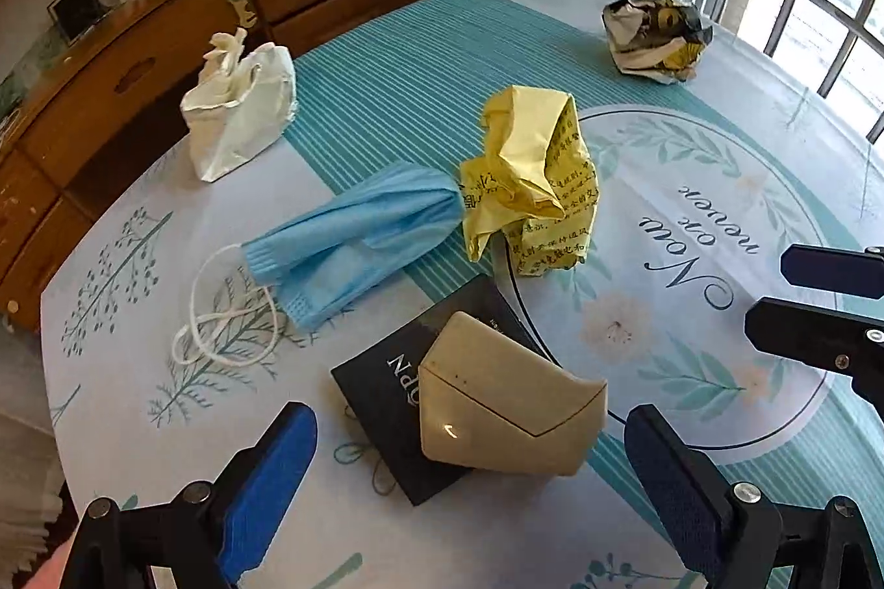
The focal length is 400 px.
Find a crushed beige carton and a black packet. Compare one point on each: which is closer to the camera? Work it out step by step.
Crushed beige carton: at (505, 415), depth ≈ 11.7 cm
Black packet: at (381, 396), depth ≈ 14.1 cm
Depths: 11.7 < 14.1
Answer: crushed beige carton
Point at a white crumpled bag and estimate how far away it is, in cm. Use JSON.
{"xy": [238, 110], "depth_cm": 16.7}
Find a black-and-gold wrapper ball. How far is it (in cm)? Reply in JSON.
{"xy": [657, 39], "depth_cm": 20.1}
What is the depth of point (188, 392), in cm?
15.1
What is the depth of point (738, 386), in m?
0.141
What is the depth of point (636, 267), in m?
0.166
